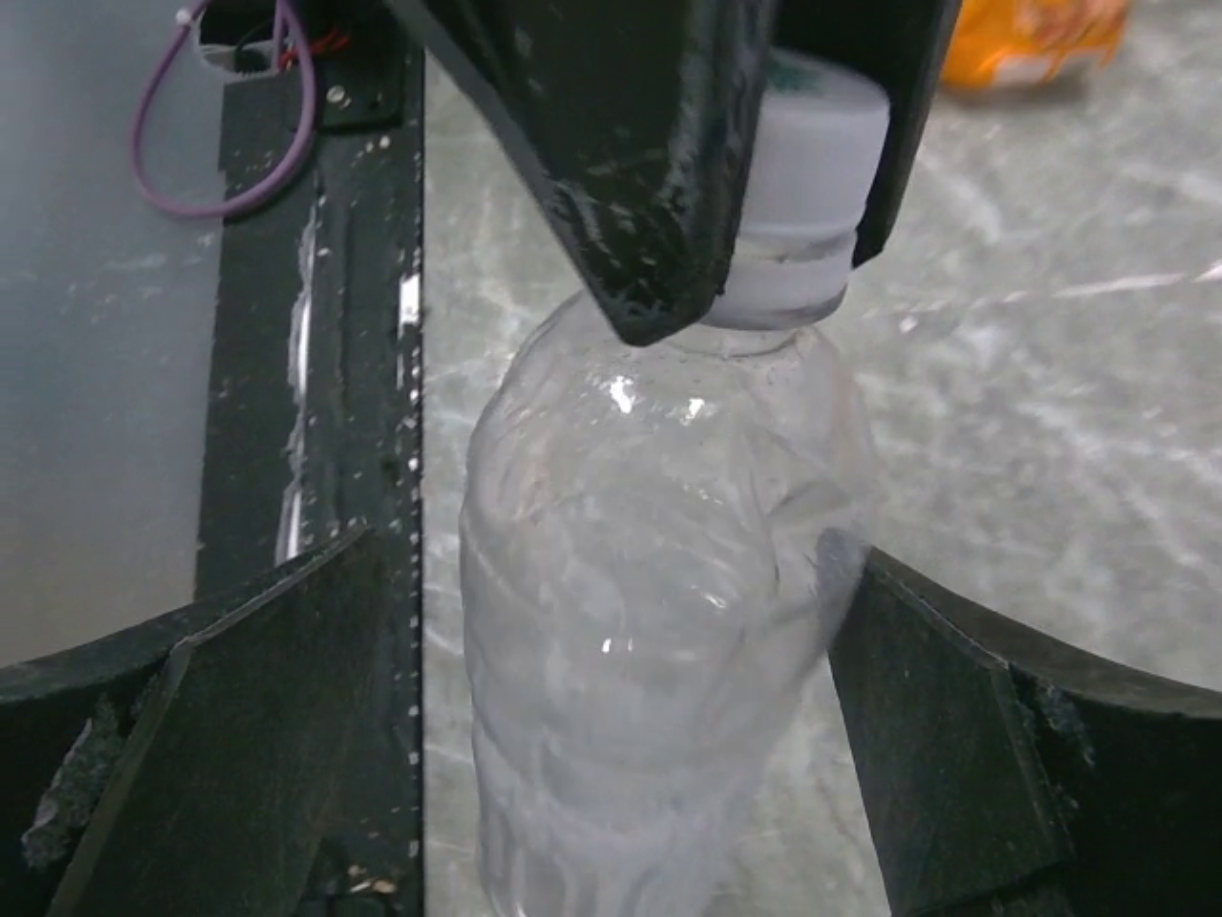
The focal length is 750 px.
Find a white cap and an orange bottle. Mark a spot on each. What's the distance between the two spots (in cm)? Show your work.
White cap: pixel (821, 134), depth ≈ 7.2 cm
Orange bottle: pixel (1007, 42), depth ≈ 38.4 cm
Gap in the image plane ≈ 25.5 cm
Depth gap = 38.4 − 7.2 = 31.2 cm
Total distance = √(gap in the image plane² + depth gap²) = √(25.5² + 31.2²) = 40.3 cm
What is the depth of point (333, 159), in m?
0.446
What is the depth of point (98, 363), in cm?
42.1
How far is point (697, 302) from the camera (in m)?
0.074
